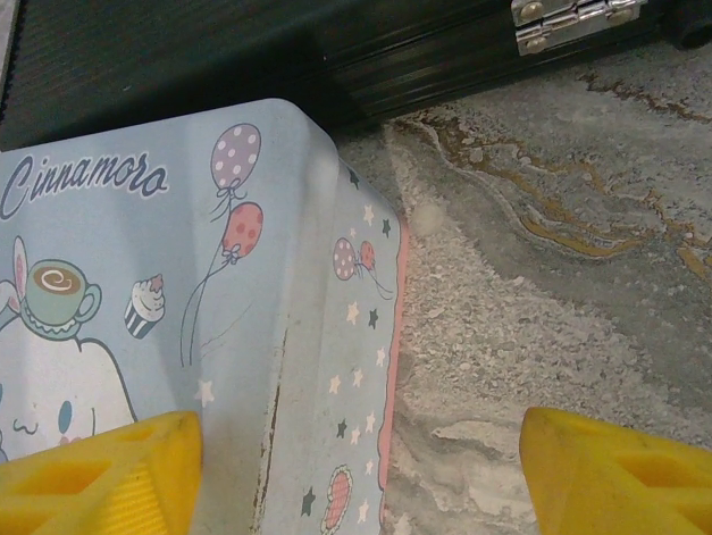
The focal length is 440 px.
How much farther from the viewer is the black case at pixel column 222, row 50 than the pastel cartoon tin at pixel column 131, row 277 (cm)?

approximately 2.2 cm

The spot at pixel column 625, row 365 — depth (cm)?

approximately 12.6 cm

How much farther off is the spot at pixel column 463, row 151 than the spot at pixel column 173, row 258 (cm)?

approximately 5.3 cm

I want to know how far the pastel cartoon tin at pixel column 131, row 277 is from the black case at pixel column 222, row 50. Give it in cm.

approximately 7.5 cm

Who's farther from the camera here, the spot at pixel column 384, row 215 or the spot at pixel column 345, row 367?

the spot at pixel column 384, row 215

